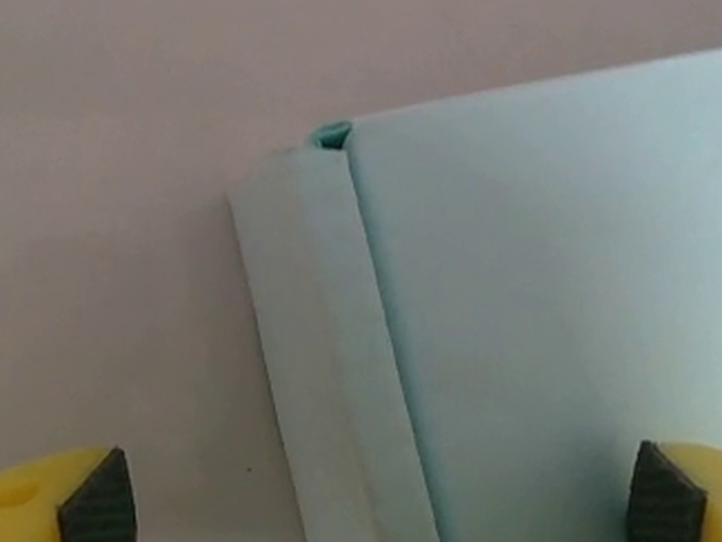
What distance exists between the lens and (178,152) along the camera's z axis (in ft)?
0.41

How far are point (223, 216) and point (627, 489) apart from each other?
0.210ft

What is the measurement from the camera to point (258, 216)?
0.12 metres

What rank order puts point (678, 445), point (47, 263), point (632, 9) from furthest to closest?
point (632, 9) > point (47, 263) > point (678, 445)

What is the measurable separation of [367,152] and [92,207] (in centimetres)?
4.5

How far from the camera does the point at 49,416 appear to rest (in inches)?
4.59

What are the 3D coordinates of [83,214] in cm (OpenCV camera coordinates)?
(-3.8, -0.8, 11.9)

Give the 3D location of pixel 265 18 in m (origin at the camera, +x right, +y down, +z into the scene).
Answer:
(-0.014, -0.038, 0.128)

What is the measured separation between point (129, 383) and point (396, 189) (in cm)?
4.9

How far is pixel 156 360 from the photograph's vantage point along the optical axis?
121 mm

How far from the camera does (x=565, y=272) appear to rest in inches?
3.93

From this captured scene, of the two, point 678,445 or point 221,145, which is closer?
point 678,445

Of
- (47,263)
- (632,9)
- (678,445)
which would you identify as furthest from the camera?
(632,9)

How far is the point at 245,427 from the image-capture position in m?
0.12

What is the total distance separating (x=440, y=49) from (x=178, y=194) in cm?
4.8

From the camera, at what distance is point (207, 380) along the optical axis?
0.405 feet

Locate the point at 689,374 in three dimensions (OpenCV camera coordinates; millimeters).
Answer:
(39, 12, 104)

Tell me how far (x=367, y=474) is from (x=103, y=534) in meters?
0.03

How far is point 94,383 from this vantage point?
0.389 feet

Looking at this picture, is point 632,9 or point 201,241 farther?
point 632,9

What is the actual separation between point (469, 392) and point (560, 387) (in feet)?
0.04

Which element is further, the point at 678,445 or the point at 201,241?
the point at 201,241

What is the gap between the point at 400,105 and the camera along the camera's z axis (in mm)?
135
